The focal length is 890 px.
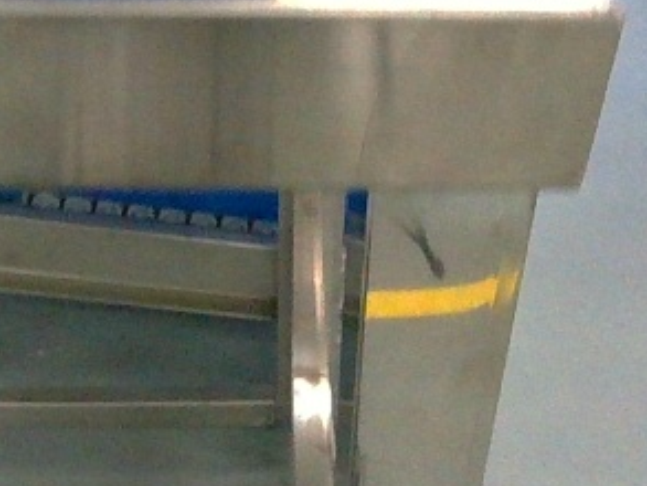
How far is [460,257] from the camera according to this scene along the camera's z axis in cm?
21.8

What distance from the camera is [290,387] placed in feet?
3.41

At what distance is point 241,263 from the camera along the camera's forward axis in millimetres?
994

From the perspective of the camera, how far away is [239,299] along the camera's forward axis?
1.03m

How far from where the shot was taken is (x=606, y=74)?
18.5 centimetres
